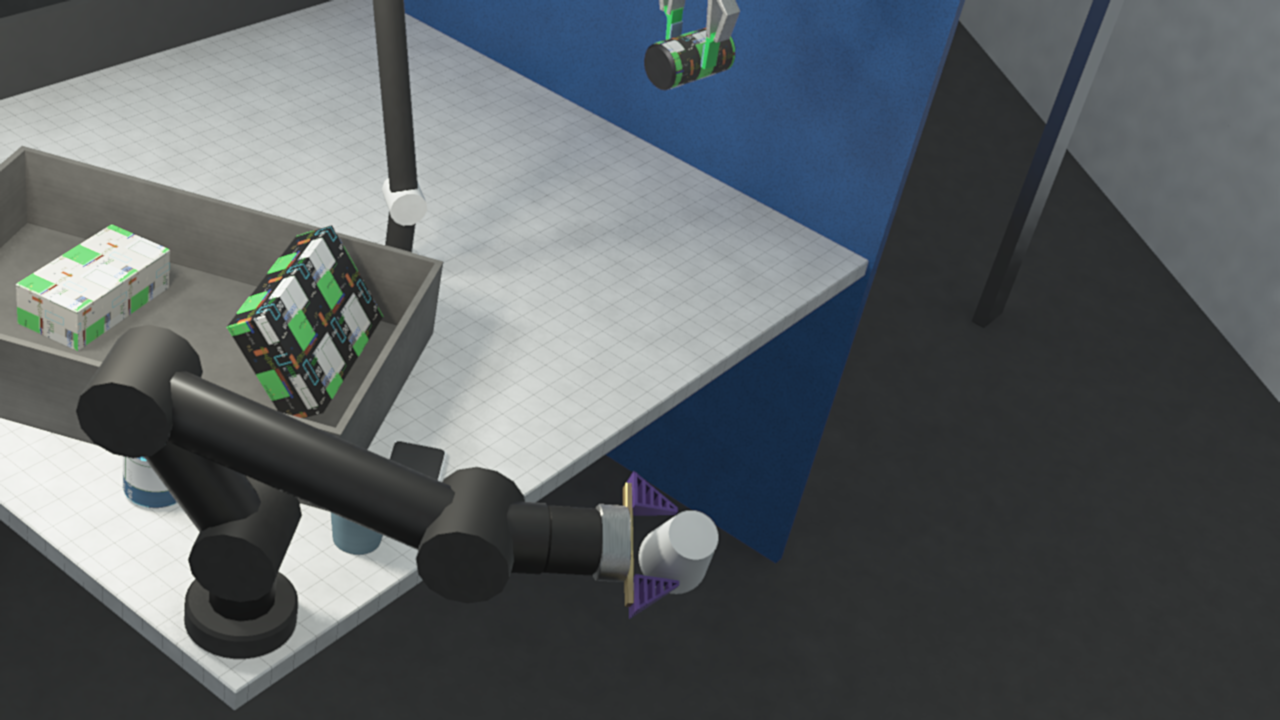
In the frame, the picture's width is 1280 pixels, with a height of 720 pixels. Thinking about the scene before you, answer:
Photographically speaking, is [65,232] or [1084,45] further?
[1084,45]

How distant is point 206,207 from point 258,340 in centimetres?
31.9

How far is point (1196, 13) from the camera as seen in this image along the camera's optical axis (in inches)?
162.90

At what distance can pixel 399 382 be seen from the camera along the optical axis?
209.9 cm

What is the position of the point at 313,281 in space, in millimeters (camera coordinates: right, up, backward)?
(-413, 99, -2050)

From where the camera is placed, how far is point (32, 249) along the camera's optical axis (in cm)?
221.4

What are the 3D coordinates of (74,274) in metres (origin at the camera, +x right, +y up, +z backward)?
(-0.727, 0.110, -2.082)

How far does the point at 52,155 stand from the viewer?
2197 mm

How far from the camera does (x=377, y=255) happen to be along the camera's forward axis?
2176 millimetres

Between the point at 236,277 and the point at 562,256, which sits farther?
the point at 562,256

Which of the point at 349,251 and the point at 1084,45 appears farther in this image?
the point at 1084,45

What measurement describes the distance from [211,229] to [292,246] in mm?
163

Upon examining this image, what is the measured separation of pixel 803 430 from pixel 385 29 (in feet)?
3.700

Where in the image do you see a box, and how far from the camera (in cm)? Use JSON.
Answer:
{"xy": [306, 323], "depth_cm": 201.3}

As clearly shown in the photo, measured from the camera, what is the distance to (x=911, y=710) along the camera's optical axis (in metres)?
2.772

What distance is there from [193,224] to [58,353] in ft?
1.282

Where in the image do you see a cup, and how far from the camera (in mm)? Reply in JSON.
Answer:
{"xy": [680, 550], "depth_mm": 1582}

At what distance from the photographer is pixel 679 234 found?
258.1cm

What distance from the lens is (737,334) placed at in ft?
7.814
